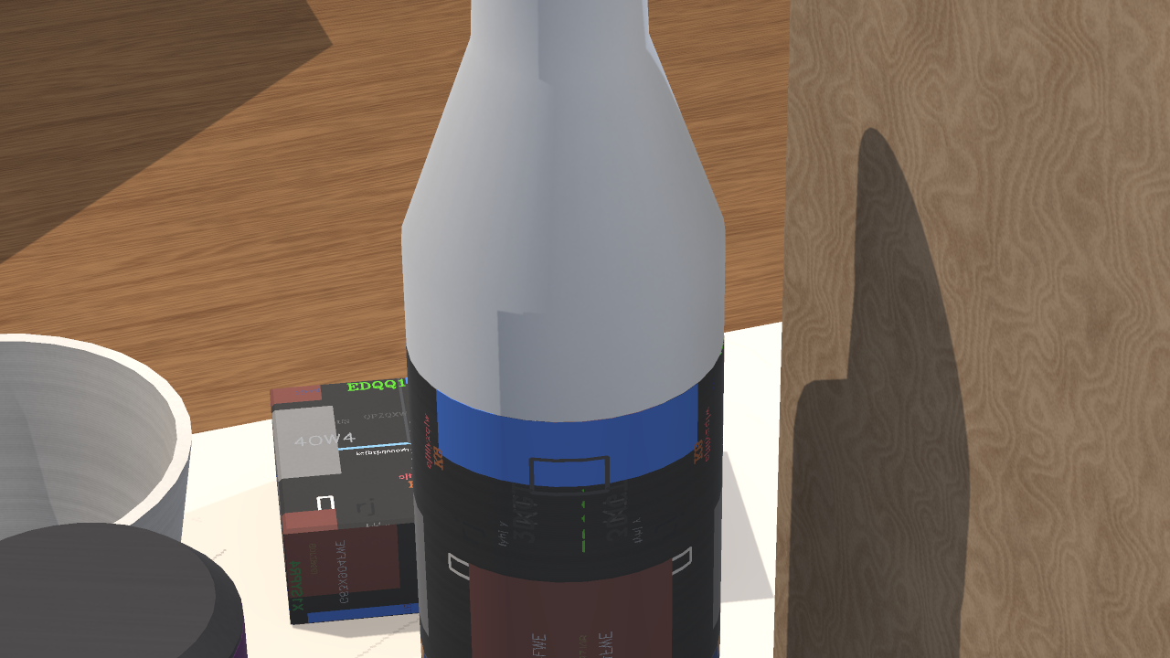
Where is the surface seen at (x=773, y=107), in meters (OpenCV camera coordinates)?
(0.137, -0.161, 2.227)

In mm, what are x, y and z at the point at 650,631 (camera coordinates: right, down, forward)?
(12, 58, 584)

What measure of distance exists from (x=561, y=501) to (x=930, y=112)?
100 mm

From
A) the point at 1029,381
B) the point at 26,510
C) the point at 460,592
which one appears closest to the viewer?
the point at 1029,381

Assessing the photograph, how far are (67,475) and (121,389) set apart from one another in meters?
0.028

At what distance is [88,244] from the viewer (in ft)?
6.785

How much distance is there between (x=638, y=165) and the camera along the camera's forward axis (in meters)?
0.541

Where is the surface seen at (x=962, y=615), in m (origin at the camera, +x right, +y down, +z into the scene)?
(0.069, 0.052, 0.560)

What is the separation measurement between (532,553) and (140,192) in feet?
5.229

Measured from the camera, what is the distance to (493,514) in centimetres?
56.8

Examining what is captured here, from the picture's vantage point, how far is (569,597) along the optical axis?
0.574 meters

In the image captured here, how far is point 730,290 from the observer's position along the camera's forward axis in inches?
79.03

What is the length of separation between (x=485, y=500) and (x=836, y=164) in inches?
3.53

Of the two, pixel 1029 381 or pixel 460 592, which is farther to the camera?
pixel 460 592

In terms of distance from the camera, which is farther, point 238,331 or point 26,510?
point 238,331

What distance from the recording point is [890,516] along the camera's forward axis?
1.898ft

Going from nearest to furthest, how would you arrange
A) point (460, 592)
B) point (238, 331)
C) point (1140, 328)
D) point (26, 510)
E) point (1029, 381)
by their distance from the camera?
point (1140, 328), point (1029, 381), point (460, 592), point (26, 510), point (238, 331)

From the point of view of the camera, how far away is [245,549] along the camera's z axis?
718 mm

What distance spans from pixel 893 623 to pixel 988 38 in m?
0.135

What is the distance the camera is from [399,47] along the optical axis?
231.6 centimetres

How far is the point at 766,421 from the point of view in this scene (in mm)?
762

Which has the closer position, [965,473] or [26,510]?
[965,473]

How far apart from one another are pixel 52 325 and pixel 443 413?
1.450 m
